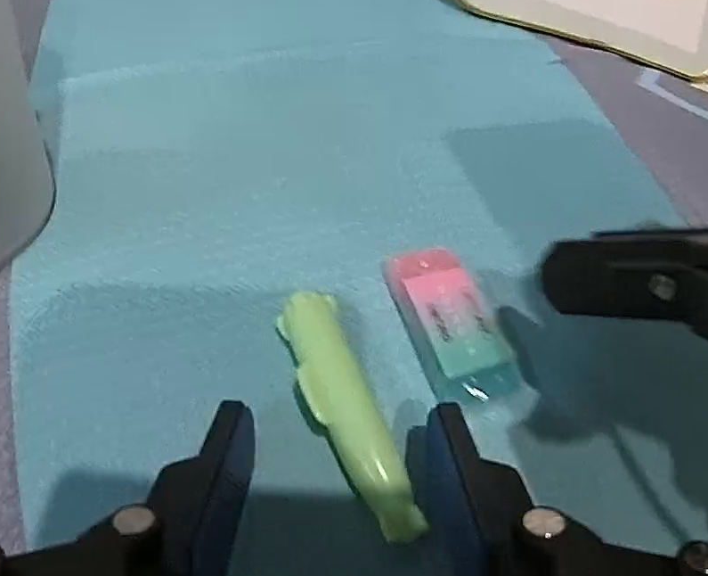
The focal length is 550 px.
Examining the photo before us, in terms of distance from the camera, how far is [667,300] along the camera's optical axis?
3.97 inches

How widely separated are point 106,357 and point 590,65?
27.5 centimetres

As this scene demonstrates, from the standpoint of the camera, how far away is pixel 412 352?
5.88 inches

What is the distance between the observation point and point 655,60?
28.0cm

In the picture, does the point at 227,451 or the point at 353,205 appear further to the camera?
the point at 353,205

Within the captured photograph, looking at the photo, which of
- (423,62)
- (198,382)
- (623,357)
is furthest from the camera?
(423,62)

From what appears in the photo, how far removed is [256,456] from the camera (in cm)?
12.6

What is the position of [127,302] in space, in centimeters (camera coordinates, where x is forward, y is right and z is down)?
(14.3, -6.3, 0.4)

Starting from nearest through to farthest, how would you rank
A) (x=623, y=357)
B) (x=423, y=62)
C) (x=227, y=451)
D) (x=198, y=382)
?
(x=227, y=451)
(x=198, y=382)
(x=623, y=357)
(x=423, y=62)

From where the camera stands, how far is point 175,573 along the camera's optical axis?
0.069m

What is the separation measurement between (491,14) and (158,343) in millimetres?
246

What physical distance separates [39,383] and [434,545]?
108 mm

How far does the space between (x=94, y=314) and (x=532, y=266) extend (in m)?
0.136

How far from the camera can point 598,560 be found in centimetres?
6.7

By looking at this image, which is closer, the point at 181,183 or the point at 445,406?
the point at 445,406

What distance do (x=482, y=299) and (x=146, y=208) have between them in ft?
0.347

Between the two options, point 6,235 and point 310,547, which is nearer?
point 310,547

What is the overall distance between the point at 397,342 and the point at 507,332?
0.035m

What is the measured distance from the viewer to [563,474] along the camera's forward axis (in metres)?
0.135

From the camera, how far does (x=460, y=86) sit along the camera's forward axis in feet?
0.743

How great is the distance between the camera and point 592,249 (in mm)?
121

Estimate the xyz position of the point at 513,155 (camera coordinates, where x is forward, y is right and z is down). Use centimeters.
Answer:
(20.6, 6.3, -5.2)

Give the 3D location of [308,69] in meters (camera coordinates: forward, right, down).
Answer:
(0.215, -0.019, -0.091)
